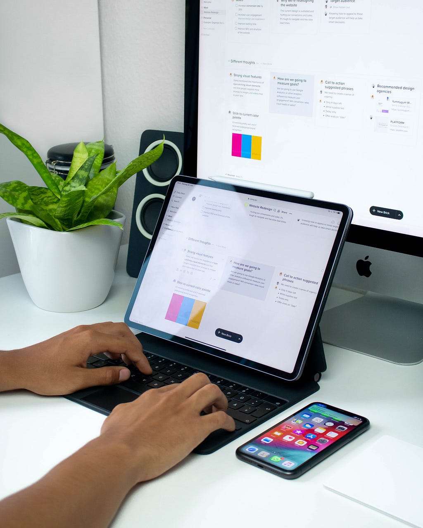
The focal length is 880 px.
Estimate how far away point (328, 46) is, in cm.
117.8
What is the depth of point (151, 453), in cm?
91.6
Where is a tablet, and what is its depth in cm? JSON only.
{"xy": [239, 274], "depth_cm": 115.5}
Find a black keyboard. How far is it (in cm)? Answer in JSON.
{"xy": [177, 373], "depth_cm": 112.5}
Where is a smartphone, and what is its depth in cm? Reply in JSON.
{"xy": [302, 439], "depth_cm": 97.5}
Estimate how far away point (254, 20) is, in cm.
124.3
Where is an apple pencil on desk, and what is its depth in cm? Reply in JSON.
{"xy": [262, 186], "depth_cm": 117.3}
